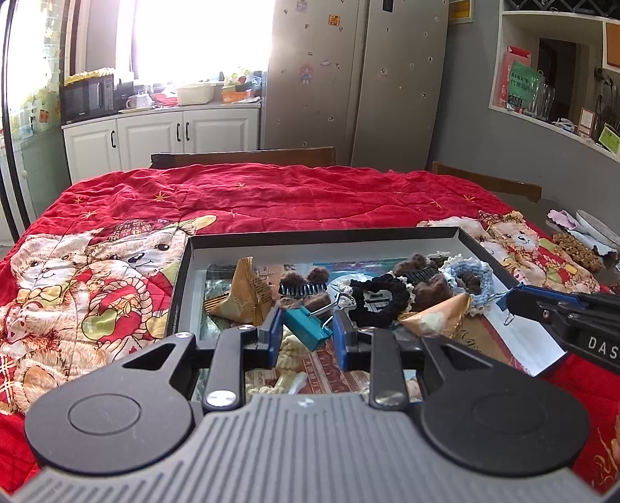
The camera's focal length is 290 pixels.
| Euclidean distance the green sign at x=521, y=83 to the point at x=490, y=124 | 272 mm. |
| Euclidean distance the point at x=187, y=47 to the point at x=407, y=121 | 1600 mm. |
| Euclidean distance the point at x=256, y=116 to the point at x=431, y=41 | 1077 mm. |
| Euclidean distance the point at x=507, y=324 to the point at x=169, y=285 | 336 mm. |
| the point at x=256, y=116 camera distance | 1544 mm. |
